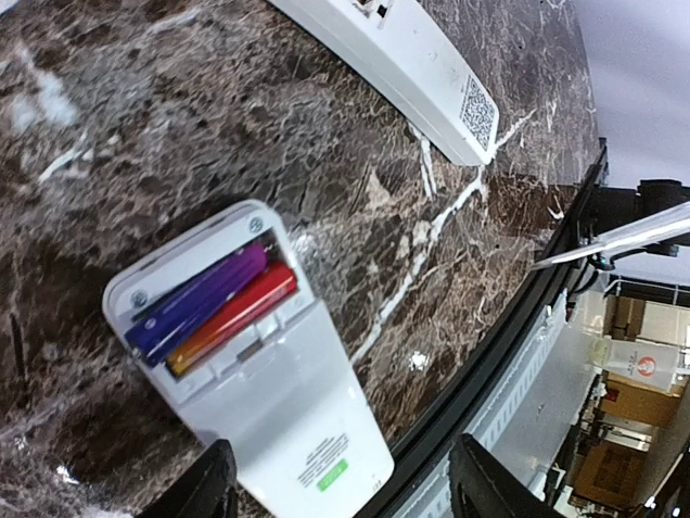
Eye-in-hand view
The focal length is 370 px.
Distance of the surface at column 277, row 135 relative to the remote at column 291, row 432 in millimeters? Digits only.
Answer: 94
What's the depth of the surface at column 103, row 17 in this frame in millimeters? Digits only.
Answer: 69
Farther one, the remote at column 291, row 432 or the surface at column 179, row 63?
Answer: remote at column 291, row 432
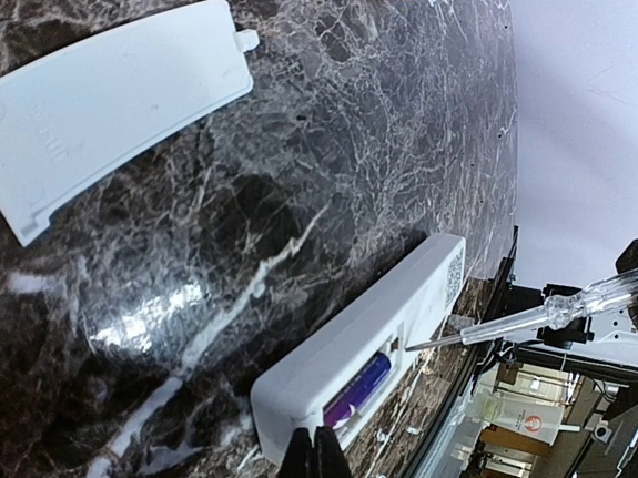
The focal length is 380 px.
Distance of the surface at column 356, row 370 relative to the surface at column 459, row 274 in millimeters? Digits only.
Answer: 110
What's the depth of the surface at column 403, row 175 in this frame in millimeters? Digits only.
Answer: 168
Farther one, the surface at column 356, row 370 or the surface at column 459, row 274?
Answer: surface at column 459, row 274
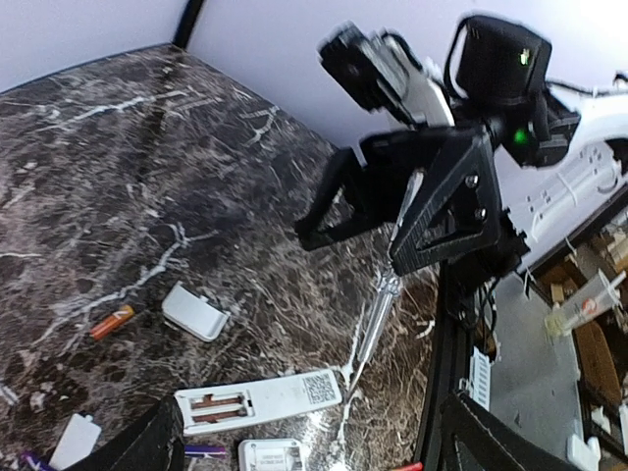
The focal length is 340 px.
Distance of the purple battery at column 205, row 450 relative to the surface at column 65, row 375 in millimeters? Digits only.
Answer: 124
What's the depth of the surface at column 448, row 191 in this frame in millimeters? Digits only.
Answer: 148
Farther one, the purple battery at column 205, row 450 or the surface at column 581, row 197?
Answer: surface at column 581, row 197
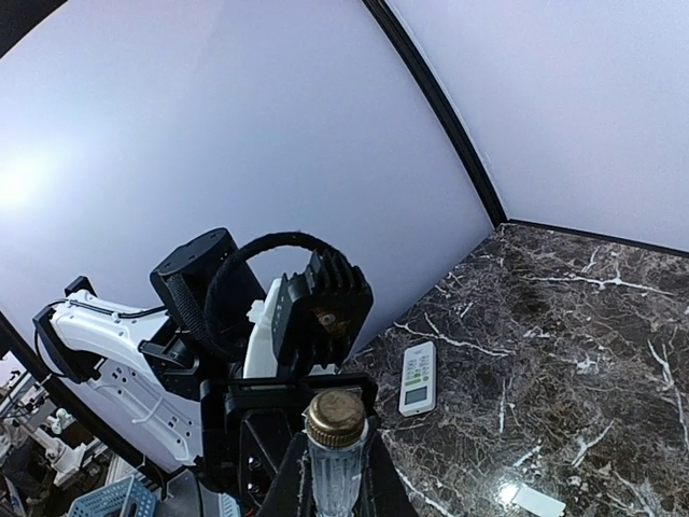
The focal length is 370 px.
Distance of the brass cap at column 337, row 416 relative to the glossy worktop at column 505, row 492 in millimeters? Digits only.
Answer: 393
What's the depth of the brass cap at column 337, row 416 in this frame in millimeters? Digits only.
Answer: 75
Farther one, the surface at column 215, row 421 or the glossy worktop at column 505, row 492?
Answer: glossy worktop at column 505, row 492
